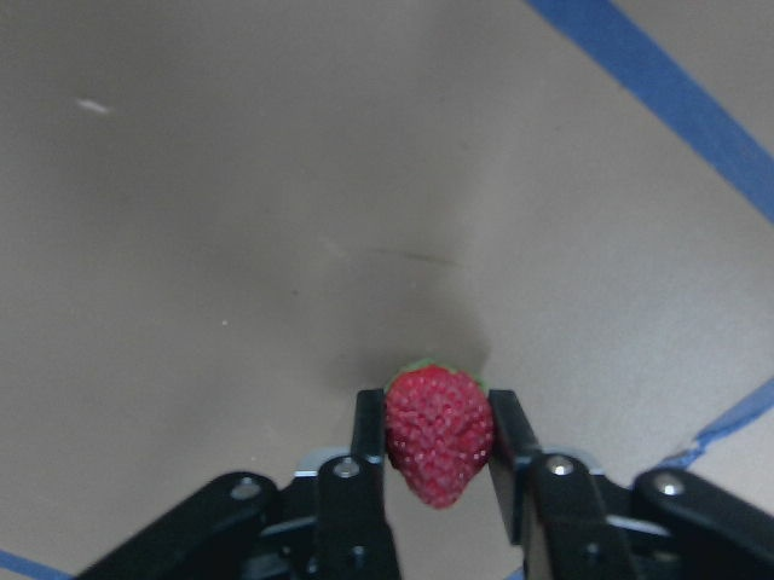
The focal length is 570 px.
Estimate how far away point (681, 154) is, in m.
0.132
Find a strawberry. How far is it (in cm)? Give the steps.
Position in the image: (439, 422)
Edges: (439, 365), (439, 508)
Size in pixels = 508 - 365 = 143 px
Real size ≈ 3.5 cm
Distance = focal length × real size / size in pixels = 570 × 3.5 / 143 = 14.0 cm
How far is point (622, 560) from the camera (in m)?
0.079
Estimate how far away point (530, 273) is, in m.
0.146
